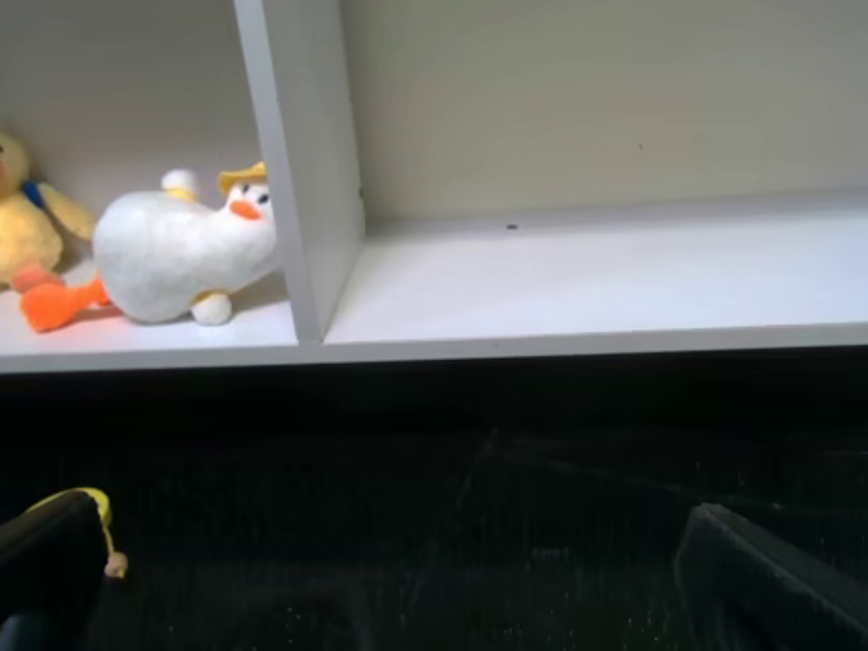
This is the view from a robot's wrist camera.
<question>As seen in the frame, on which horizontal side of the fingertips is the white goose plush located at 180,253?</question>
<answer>Left</answer>
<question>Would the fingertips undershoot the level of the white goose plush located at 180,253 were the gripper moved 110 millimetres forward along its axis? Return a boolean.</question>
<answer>True</answer>
